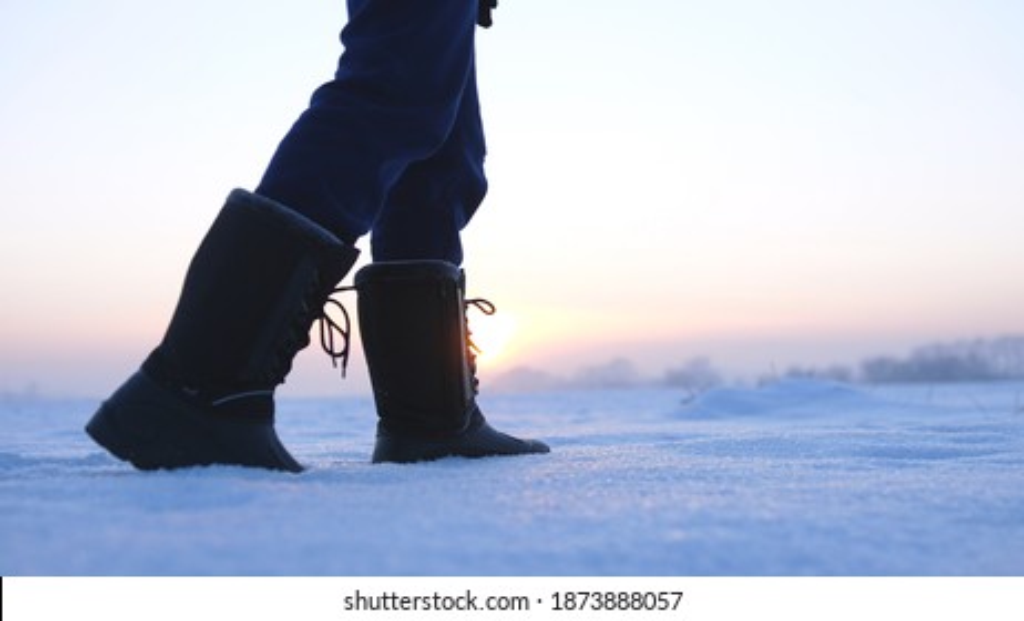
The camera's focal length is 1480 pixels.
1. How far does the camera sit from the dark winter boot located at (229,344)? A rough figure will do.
1.8 m
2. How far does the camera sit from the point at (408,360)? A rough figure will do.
2.1 m
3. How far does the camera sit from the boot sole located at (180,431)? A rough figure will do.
1.7 m
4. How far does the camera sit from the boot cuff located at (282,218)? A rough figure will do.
1.8 m
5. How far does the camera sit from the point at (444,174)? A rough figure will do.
2.2 m
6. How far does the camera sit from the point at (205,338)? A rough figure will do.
1.8 m
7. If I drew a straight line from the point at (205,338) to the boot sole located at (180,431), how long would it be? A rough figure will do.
0.1 m
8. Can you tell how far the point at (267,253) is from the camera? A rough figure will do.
1.8 m
